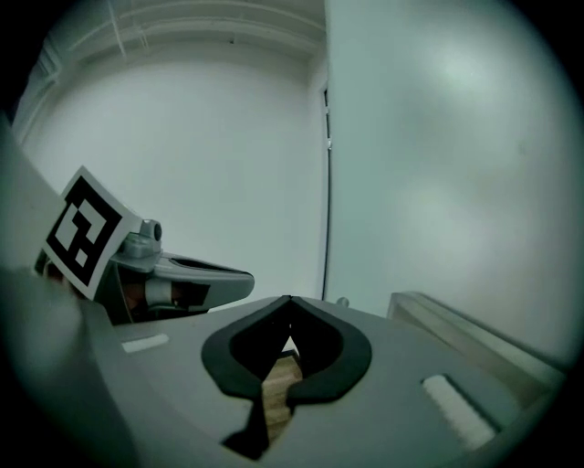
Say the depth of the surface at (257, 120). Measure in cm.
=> 76.7 centimetres
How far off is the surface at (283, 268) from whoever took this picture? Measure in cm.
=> 80.9 centimetres
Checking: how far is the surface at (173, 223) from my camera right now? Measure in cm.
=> 59.1 centimetres
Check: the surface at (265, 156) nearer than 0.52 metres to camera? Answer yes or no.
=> no
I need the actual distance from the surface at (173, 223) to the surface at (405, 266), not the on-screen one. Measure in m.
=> 1.031 metres
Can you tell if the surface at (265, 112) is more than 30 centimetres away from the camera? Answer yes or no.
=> yes
